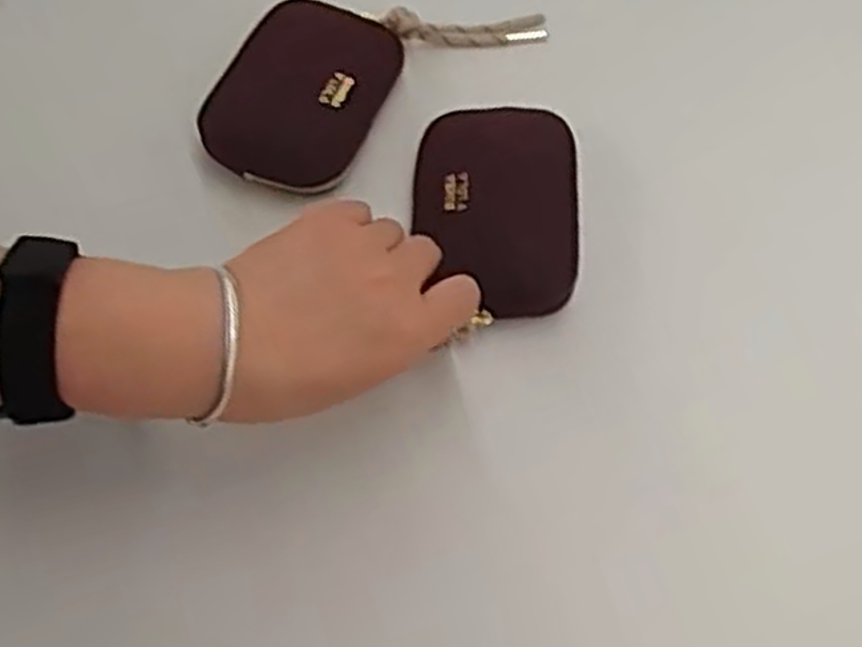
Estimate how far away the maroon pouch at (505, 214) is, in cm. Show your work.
Opposite edges: (499, 107), (499, 321)
Physical size ≈ 11.0 cm
Size in pixels = 321 - 107 = 214 px
Focal length ≈ 1000 px
Distance = focal length * physical size / size in pixels = 1000 * 11.0 / 214 = 51.4 cm
